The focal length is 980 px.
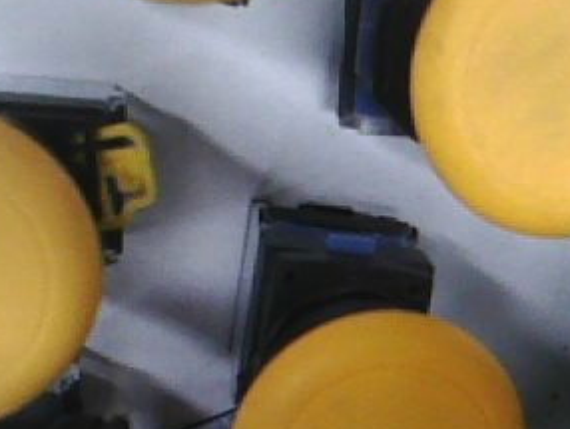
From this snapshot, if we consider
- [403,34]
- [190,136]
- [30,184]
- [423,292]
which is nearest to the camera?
[30,184]

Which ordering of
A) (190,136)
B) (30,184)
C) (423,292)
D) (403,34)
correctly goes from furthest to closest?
(190,136), (423,292), (403,34), (30,184)

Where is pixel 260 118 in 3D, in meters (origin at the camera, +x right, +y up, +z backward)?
(-0.005, 0.018, -0.188)

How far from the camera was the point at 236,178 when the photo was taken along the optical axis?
0.191 meters

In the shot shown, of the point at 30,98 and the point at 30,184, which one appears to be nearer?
the point at 30,184

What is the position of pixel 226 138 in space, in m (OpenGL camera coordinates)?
(-0.011, 0.014, -0.189)

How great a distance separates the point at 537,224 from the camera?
0.393ft

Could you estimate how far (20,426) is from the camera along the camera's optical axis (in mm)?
160

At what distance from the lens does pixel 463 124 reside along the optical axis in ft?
0.376

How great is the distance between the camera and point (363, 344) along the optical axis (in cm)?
12.1

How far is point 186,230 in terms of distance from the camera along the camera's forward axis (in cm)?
19.2

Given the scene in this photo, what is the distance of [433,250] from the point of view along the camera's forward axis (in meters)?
0.197

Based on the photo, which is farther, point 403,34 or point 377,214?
point 377,214

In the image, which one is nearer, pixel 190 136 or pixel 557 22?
pixel 557 22

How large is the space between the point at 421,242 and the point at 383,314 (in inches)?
2.98

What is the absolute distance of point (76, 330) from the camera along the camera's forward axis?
118 mm

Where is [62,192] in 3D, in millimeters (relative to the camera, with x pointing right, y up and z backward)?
(-25, 2, -114)

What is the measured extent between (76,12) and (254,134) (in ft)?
0.123

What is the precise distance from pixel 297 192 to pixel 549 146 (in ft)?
0.267

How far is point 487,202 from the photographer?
0.388ft

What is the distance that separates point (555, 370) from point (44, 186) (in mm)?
131

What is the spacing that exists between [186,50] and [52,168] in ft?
0.243

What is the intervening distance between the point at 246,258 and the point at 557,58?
0.290 ft
